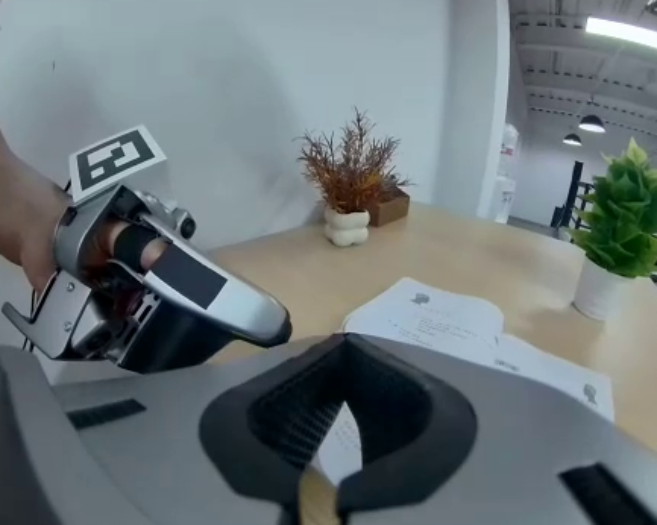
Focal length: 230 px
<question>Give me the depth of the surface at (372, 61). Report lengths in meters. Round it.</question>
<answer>0.57 meters</answer>
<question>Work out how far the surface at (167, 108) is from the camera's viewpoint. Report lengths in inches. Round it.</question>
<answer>13 inches</answer>
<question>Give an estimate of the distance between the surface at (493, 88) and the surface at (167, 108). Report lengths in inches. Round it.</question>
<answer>59 inches</answer>
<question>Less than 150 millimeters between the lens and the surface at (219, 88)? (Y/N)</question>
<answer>N</answer>
